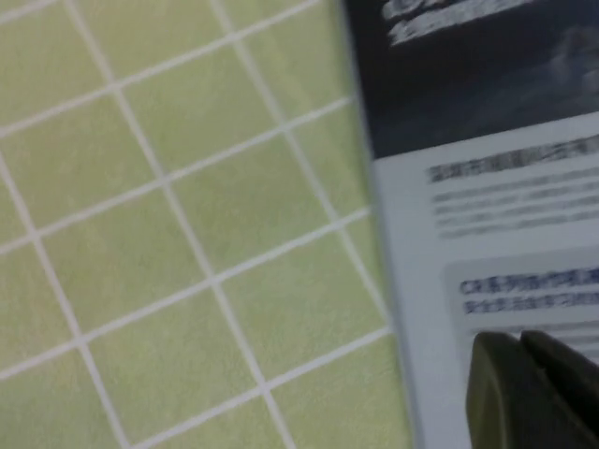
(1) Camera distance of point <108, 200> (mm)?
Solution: ~217 millimetres
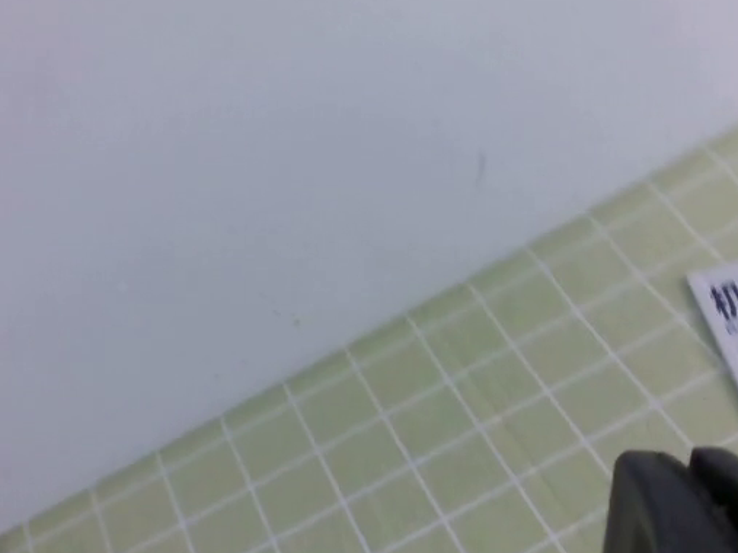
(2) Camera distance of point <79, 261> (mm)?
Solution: ~455 millimetres
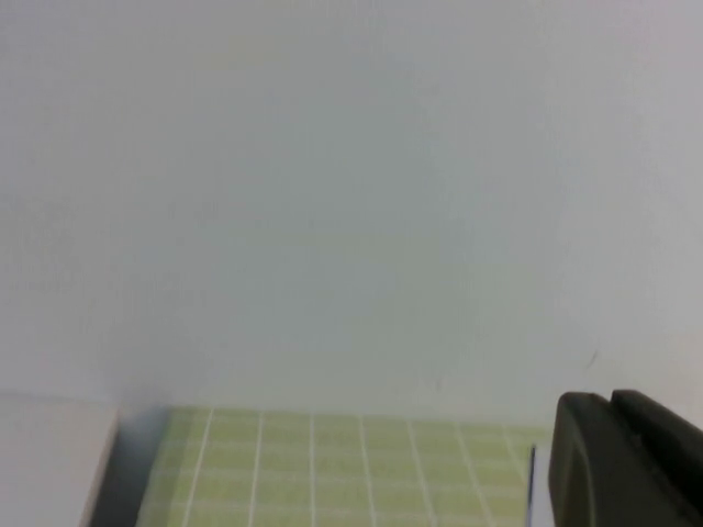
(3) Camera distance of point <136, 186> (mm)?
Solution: ~547 millimetres
